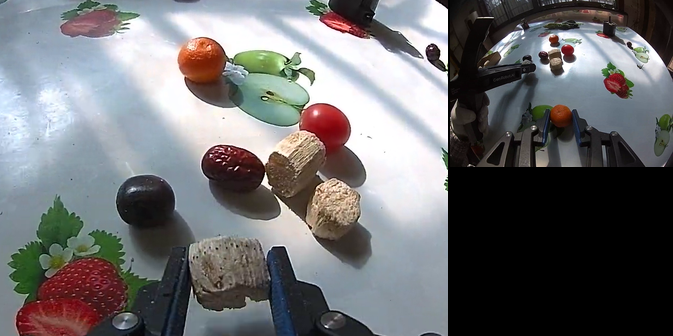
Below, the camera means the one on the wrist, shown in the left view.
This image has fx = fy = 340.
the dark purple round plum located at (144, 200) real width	0.027 metres
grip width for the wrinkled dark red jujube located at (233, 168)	0.023 metres
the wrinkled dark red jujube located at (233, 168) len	0.033 metres
